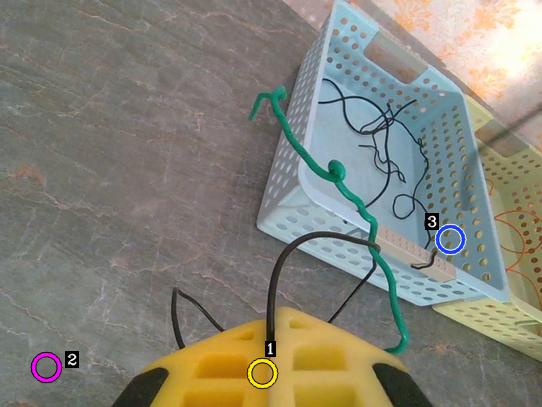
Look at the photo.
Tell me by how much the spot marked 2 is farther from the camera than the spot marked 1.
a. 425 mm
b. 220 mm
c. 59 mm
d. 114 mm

d

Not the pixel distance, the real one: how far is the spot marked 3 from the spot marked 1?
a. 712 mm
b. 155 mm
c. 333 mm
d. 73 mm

c

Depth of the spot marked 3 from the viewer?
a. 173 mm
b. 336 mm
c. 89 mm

b

